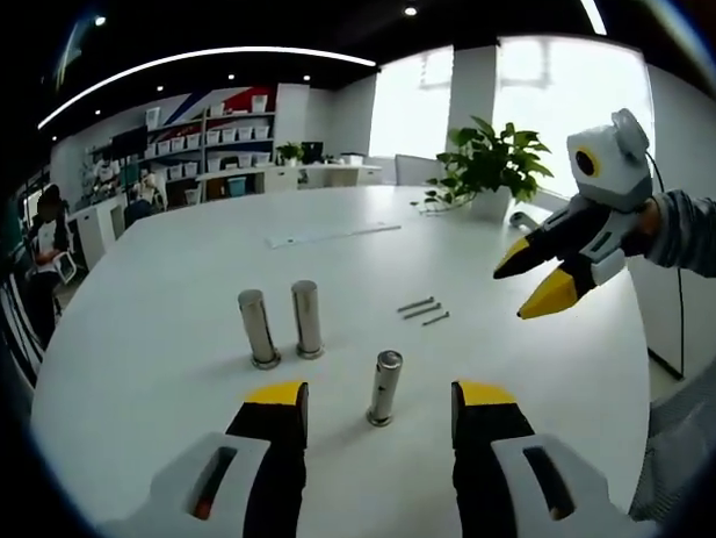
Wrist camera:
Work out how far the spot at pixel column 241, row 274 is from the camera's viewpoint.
About 0.321 meters
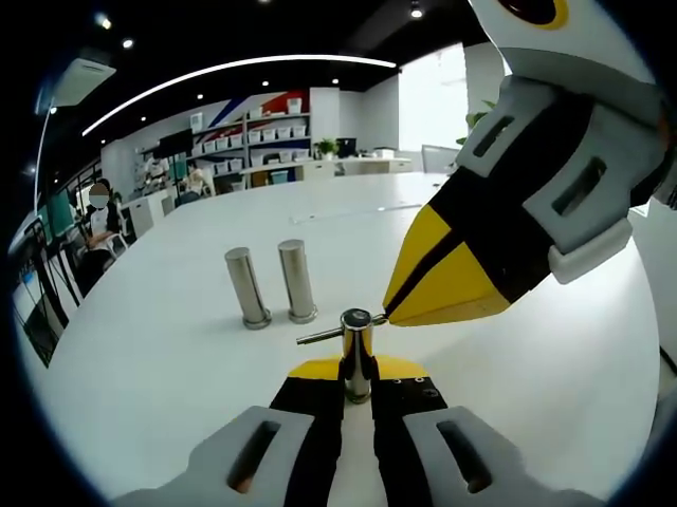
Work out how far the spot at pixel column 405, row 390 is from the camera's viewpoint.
About 0.071 meters
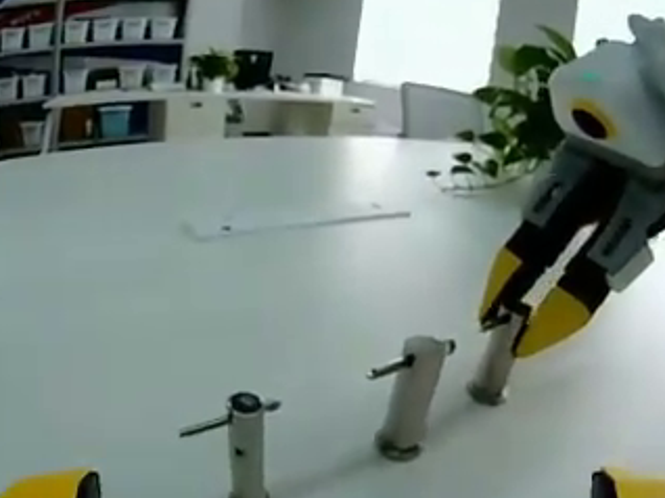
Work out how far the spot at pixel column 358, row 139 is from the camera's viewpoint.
About 1.228 meters
